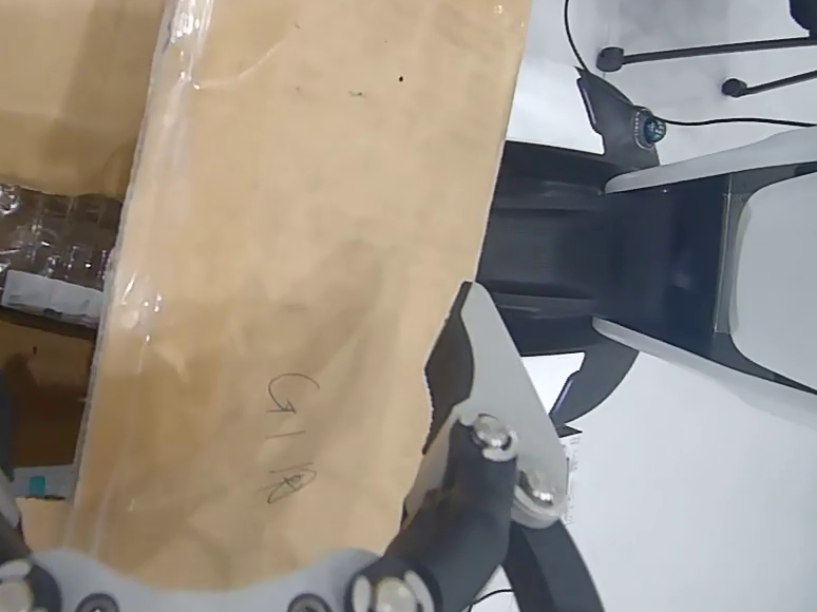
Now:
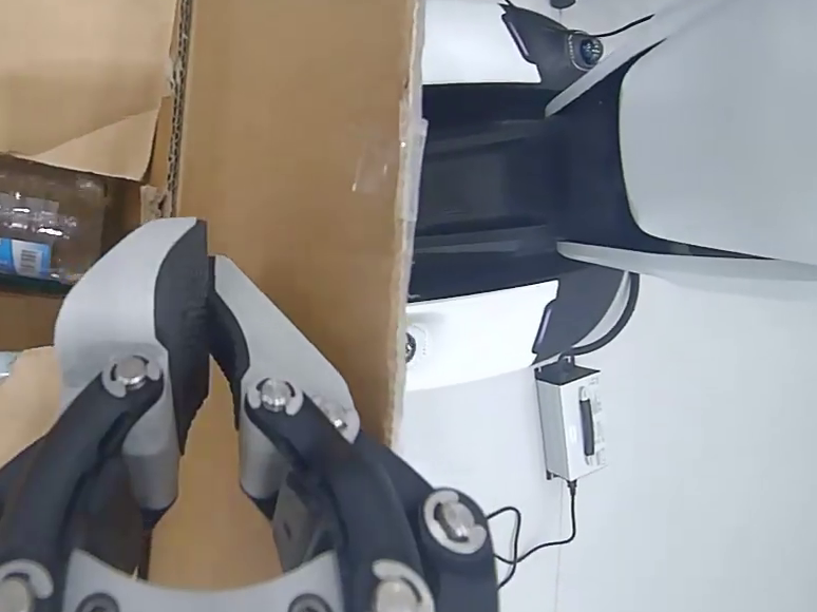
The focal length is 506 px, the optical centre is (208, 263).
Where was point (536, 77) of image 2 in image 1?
[600, 148]
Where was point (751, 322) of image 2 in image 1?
[721, 401]
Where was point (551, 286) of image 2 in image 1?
[577, 358]
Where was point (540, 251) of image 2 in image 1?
[576, 324]
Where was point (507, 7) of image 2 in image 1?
[582, 72]
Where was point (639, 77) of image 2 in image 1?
[766, 201]
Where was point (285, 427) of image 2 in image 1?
on the gripper
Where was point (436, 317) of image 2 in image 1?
hidden
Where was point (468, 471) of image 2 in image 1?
hidden
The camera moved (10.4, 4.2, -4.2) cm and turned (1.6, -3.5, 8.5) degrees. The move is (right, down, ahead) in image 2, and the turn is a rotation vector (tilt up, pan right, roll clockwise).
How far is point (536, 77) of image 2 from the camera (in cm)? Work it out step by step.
Same point in image 1: (600, 148)
Lens distortion: too large to triangulate
Estimated depth ≈ 74.8 cm
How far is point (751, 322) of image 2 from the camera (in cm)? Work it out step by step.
Same point in image 1: (721, 401)
Lens distortion: too large to triangulate
Estimated depth ≈ 132.1 cm
